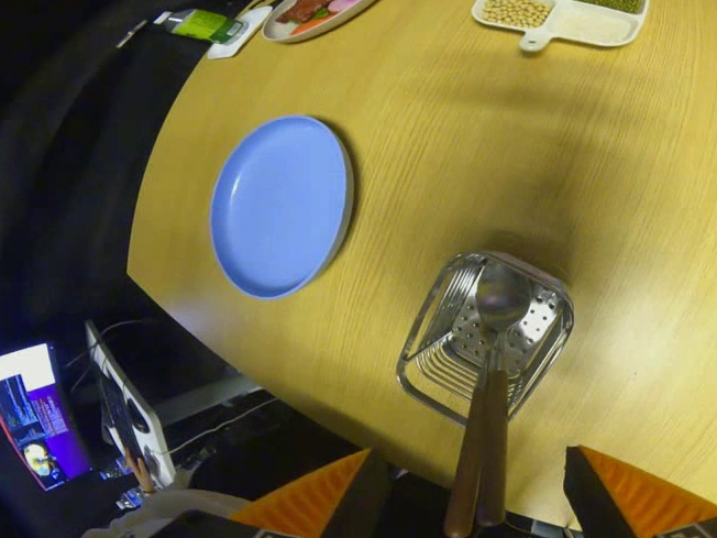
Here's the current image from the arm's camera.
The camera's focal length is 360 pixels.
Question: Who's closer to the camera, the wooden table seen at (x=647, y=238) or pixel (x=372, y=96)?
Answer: wooden table seen at (x=647, y=238)

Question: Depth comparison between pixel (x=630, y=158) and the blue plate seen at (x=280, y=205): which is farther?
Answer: blue plate seen at (x=280, y=205)

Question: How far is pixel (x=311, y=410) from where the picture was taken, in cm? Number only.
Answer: 39.8

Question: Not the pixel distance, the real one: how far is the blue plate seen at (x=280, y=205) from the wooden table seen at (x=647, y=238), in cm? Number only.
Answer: 34.6

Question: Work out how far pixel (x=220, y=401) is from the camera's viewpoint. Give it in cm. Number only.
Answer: 138.9

